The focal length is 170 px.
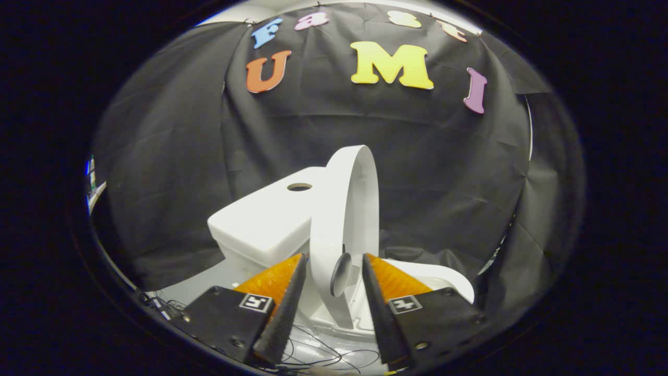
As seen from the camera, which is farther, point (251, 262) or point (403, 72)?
point (403, 72)

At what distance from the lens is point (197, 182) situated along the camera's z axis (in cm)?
75.8

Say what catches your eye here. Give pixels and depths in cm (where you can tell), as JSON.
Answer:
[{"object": "white toilet lid", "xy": [342, 209]}, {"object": "white tank", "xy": [261, 224], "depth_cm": 18.2}, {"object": "small round bumper", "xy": [340, 274]}]

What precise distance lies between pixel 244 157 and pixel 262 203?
3.112 ft

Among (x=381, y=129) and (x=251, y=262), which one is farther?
(x=381, y=129)

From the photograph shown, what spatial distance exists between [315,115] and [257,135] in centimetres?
39.4

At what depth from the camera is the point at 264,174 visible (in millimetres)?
1025

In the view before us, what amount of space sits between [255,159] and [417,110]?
3.314 ft

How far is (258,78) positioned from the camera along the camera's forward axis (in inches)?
28.32

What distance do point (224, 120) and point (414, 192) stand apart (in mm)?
1305

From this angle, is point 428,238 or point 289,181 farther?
point 428,238

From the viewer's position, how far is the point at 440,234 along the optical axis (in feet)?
3.035

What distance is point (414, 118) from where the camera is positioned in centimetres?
70.4

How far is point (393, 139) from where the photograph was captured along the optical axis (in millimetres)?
788

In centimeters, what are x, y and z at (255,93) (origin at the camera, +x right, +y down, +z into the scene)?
(-52.7, -70.6, 79.6)

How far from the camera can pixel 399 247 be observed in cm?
107.9

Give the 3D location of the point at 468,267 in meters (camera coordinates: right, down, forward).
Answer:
(0.909, 0.617, 0.779)

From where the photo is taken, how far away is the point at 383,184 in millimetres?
926
